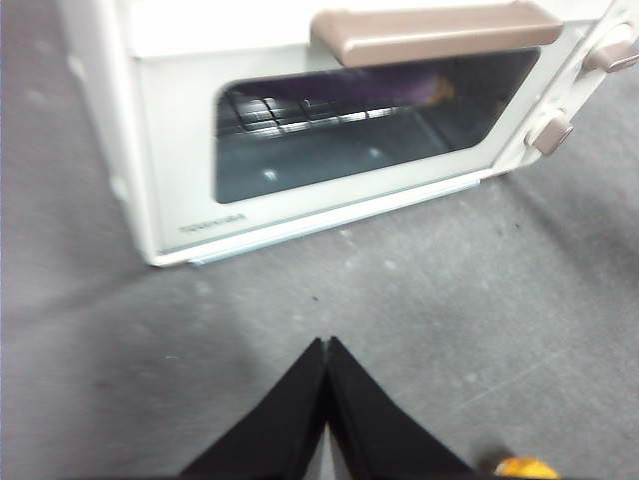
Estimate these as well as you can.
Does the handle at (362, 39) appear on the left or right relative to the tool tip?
Right, that's it.

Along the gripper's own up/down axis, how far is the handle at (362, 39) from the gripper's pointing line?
Roughly 8.3 cm up.

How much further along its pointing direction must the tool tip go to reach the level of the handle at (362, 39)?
9.8 cm from the fingertips.

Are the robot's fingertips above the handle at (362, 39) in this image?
No.

